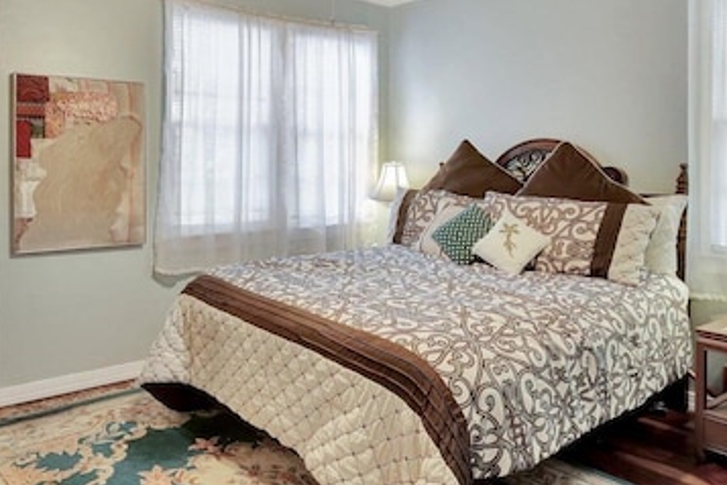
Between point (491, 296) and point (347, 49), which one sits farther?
point (347, 49)

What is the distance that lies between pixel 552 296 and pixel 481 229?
31.2 inches

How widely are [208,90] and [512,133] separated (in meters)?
1.94

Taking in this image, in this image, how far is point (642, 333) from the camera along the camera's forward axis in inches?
114

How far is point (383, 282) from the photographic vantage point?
9.69 feet

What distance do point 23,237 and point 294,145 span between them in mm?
1812

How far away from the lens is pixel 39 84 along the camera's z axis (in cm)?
308

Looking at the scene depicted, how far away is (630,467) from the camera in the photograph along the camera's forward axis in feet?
9.62

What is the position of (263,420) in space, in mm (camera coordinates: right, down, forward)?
(-385, 660, 2485)

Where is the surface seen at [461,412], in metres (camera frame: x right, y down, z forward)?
(0.27, 0.49, 2.01)

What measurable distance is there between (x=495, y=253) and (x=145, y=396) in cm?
194

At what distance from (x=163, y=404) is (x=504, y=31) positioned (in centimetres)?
305

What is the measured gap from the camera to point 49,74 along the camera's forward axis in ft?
10.3

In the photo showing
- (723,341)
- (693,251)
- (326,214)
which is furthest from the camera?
(326,214)

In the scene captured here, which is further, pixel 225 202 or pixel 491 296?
pixel 225 202

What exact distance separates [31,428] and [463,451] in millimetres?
2024

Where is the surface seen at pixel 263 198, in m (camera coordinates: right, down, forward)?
(-0.66, -0.29, 4.15)

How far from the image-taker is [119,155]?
3432 mm

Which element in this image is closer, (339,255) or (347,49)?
(339,255)

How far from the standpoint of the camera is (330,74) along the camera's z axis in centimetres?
445

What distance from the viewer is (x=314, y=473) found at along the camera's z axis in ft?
7.24

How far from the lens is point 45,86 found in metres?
3.10

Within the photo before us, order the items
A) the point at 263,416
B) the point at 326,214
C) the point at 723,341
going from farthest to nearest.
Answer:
the point at 326,214, the point at 723,341, the point at 263,416
